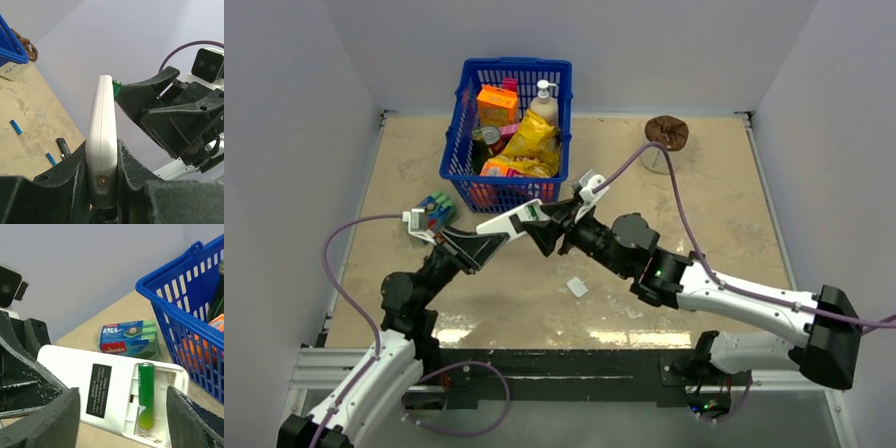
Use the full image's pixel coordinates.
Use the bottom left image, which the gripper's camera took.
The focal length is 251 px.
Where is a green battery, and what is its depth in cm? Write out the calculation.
Location: (145, 395)
Endpoints: (146, 362), (146, 430)
Size in pixels = 430 - 362 = 68 px
Physical size ≈ 4.3 cm
Distance from the camera = focal length × physical size / size in pixels = 251 × 4.3 / 68 = 15.9 cm
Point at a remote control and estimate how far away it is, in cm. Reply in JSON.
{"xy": [121, 404], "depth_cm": 16.3}
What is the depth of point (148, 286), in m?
0.392
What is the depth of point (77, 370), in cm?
18.7
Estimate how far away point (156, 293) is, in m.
0.407
